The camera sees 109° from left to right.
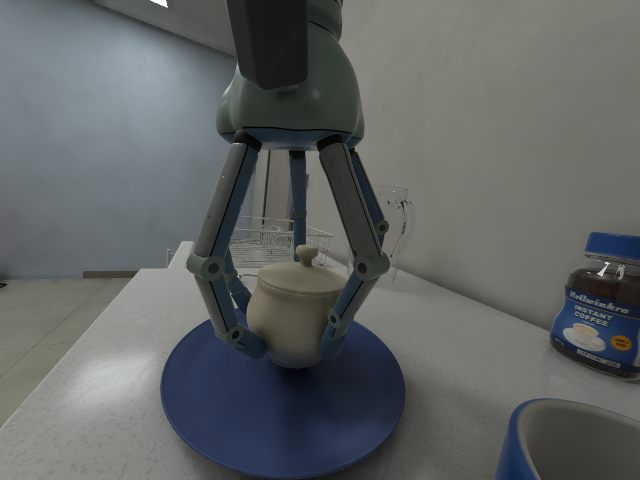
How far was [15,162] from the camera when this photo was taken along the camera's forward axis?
2.038m

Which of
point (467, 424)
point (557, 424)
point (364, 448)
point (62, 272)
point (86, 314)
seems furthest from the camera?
point (62, 272)

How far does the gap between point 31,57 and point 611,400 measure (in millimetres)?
3703

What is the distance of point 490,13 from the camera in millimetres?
486

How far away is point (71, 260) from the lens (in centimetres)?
232.3

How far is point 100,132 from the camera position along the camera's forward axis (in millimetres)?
2236

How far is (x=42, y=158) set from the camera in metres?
2.104

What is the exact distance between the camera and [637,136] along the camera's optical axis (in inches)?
12.21

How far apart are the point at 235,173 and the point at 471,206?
0.539 m

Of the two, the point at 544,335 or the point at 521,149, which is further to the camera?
the point at 521,149

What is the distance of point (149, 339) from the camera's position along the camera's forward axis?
0.230 m

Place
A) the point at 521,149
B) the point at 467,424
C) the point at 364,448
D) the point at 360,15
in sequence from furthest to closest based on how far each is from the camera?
the point at 360,15
the point at 521,149
the point at 467,424
the point at 364,448

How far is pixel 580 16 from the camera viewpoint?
0.365 metres

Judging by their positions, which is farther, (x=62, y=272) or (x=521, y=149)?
(x=62, y=272)

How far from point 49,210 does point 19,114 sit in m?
0.837

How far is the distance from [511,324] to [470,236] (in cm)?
19.0

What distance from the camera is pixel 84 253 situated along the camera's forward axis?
235.6cm

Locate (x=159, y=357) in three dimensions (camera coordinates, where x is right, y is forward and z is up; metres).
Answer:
(-0.146, 0.208, -0.107)

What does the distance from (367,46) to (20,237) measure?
3.322 m

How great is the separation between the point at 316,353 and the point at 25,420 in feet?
0.605

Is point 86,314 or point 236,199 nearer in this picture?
point 236,199

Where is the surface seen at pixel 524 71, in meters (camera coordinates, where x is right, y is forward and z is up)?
(0.383, 0.428, 0.315)

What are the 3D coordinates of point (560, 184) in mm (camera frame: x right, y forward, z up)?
(396, 376, 91)
